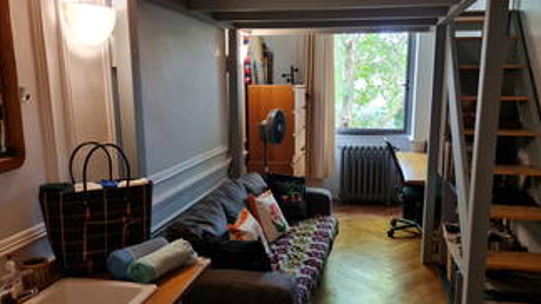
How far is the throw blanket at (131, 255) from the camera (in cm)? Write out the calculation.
Edge pixels: (113, 278), (161, 236)
True span ~ 24.7 cm
Apparent span = sqrt((161 - 113)**2 + (278 - 236)**2) = 64 px
Focal length ~ 450 px
Depth = focal length * true span / apparent span = 450 * 24.7 / 64 = 173.7 cm
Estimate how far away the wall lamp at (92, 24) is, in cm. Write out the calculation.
Edge pixels: (64, 22), (115, 22)
True span ~ 22.3 cm
Apparent span = 115 - 64 = 51 px
Depth = focal length * true span / apparent span = 450 * 22.3 / 51 = 196.8 cm
